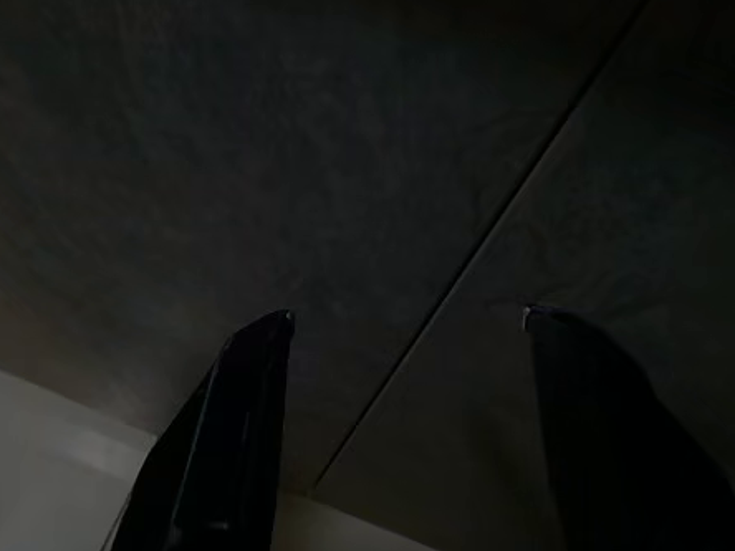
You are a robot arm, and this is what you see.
Okay, the spot at (116, 47) versus the spot at (701, 32): which one's closer to the camera?
(a) the spot at (701, 32) (b) the spot at (116, 47)
a
For this image, is the camera closer to the spot at (232, 12) or not, when compared with the spot at (35, 212)?
(a) Yes (b) No
a
In terms of distance to the camera, which is greater: the spot at (244, 169) or the spot at (83, 219)?
(a) the spot at (83, 219) (b) the spot at (244, 169)
a
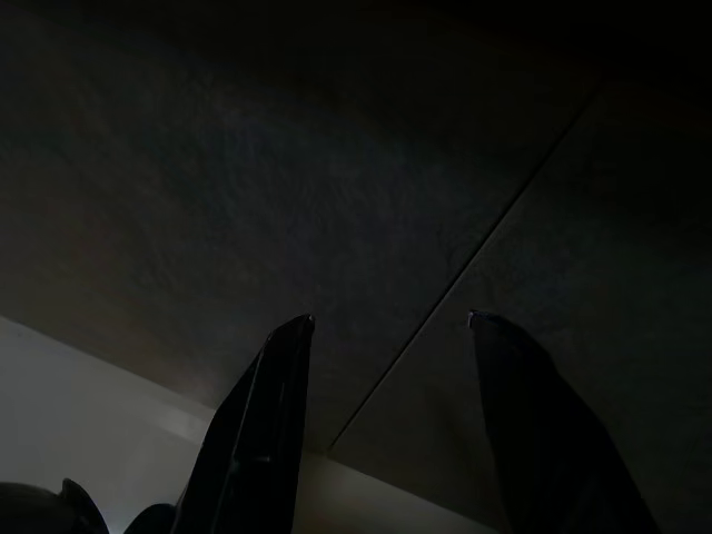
For this image, is the camera closer to the spot at (314, 68) or not, when compared with the spot at (573, 278)?
(a) No (b) Yes
b
In terms of distance to the camera, which is greater: the spot at (76, 45) or the spot at (352, 31)?
(a) the spot at (352, 31) (b) the spot at (76, 45)
b
